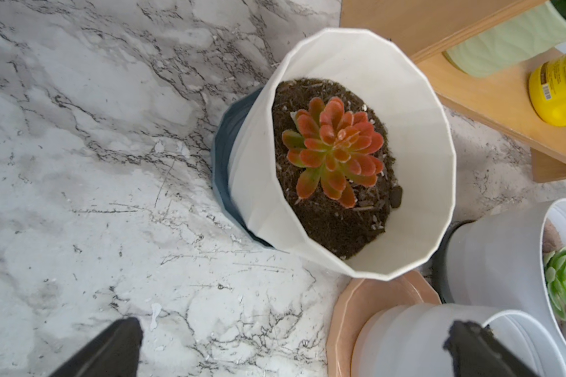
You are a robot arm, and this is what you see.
- fingertip-to-peach saucer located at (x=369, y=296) lateral offset: right: 7.0 cm
- offset to the succulent located at (x=333, y=144), gripper frame: right: 2.4 cm / up: 0.2 cm / forward: 11.6 cm
- the peach saucer depth along approach from fingertips: 15.3 cm
